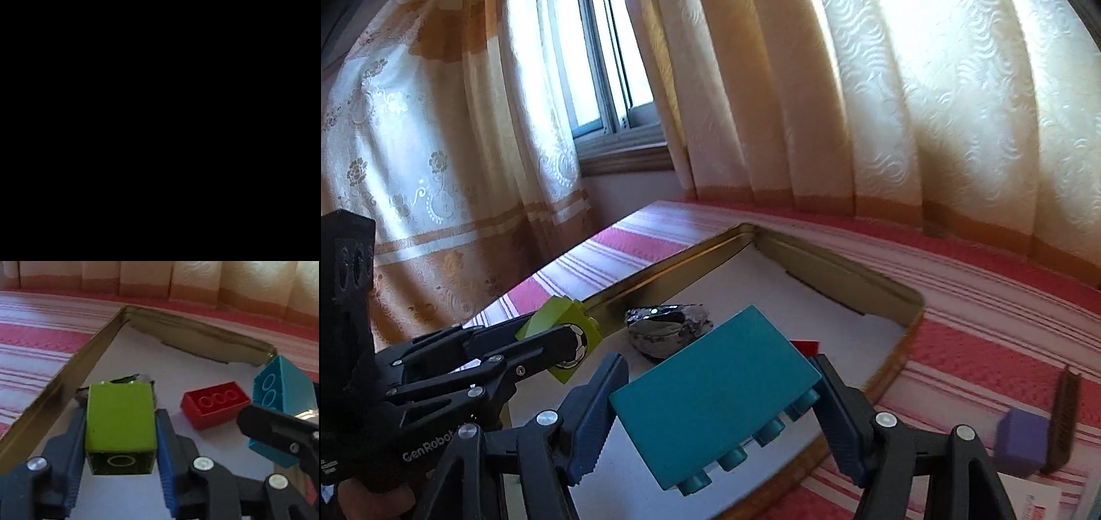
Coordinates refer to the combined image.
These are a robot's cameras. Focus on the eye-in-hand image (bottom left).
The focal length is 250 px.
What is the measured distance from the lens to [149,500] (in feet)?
0.560

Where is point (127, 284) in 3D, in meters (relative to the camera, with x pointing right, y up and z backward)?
(-0.054, 0.188, -0.416)

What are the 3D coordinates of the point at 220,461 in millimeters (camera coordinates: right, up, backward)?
(53, -62, -207)

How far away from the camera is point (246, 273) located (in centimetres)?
42.5

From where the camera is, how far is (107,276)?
1.332 ft

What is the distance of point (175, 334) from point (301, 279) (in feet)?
1.145

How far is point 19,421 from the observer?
142 millimetres

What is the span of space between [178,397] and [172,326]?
0.099 m

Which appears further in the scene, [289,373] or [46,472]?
[289,373]

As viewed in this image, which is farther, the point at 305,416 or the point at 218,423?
the point at 218,423

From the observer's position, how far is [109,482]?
6.86 inches

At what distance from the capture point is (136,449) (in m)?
0.104

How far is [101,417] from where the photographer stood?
112 mm

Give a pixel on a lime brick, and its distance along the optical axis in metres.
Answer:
[119, 422], 0.111 metres

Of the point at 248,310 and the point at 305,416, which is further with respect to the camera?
the point at 248,310

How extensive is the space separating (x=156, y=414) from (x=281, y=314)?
0.479m

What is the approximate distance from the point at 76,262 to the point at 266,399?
38.3cm

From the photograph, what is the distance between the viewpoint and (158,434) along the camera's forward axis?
10.7 centimetres
